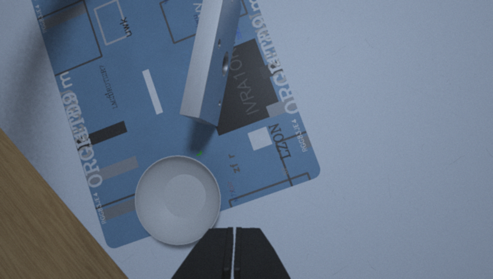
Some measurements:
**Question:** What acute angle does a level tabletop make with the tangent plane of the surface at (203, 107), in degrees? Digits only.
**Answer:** 89

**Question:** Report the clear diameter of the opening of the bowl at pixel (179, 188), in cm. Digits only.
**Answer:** 12.0

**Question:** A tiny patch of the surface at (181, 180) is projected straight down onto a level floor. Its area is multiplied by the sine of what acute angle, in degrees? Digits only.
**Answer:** 90

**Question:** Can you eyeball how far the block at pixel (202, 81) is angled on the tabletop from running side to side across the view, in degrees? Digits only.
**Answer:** 79

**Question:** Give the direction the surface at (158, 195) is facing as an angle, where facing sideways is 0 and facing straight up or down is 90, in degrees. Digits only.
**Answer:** 54

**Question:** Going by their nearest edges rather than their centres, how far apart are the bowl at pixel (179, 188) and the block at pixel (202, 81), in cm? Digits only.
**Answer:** 5.1

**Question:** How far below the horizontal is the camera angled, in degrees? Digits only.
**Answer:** 84

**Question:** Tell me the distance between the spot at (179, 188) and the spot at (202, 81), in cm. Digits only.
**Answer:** 17.6

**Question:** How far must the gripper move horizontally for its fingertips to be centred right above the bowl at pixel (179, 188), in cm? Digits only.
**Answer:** 12.0

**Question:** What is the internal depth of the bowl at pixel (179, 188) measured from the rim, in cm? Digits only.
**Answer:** 3.1

